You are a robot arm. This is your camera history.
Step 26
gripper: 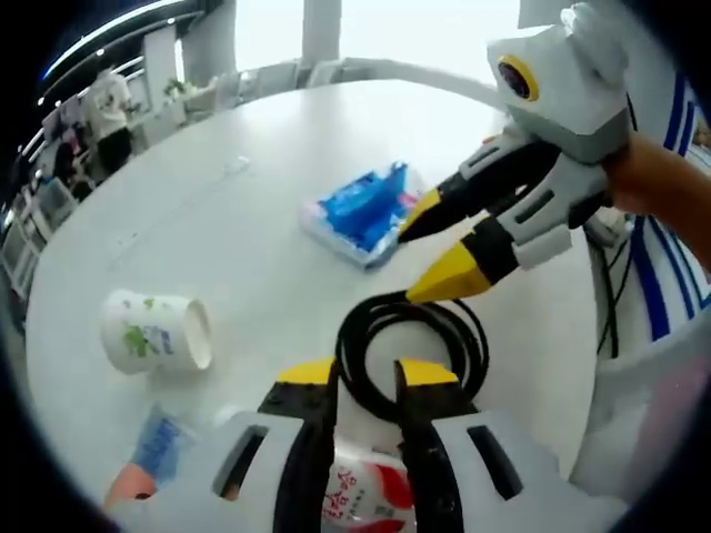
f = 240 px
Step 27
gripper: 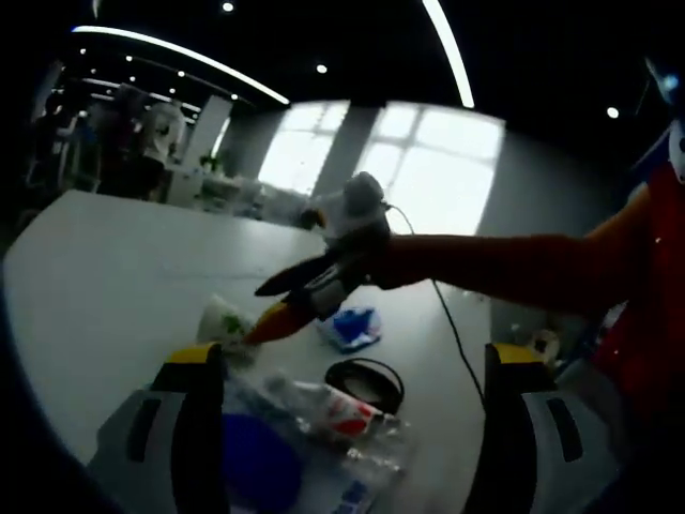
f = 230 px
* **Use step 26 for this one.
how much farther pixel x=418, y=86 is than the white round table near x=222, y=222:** 103 centimetres
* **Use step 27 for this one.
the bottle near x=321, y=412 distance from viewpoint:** 18 centimetres
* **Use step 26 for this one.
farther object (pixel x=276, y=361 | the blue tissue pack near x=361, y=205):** the blue tissue pack near x=361, y=205
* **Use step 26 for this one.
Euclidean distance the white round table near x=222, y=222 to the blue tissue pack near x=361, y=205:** 17 centimetres
